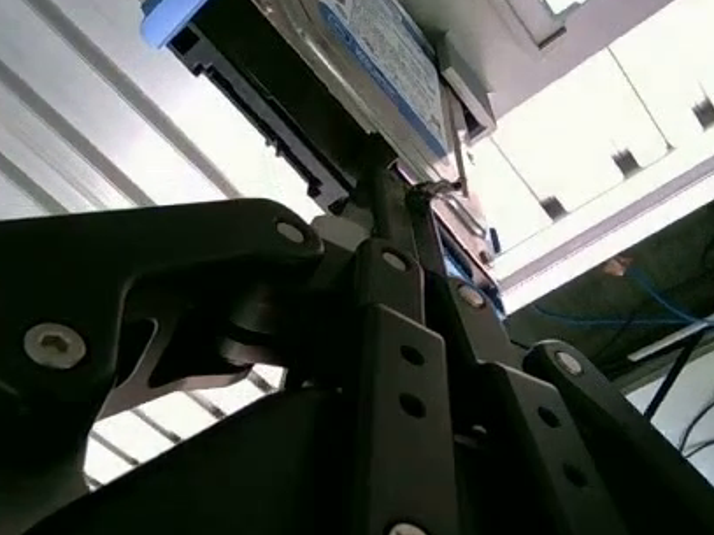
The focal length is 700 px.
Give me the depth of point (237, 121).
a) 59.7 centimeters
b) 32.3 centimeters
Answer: b) 32.3 centimeters
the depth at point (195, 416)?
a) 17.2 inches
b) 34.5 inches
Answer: a) 17.2 inches
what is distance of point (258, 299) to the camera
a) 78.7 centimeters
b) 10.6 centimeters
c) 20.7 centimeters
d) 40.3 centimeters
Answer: b) 10.6 centimeters
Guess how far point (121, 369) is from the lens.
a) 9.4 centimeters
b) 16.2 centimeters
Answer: a) 9.4 centimeters
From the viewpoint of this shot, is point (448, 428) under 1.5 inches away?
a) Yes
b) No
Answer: b) No
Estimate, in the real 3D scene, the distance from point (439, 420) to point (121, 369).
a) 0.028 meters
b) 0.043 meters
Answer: b) 0.043 meters
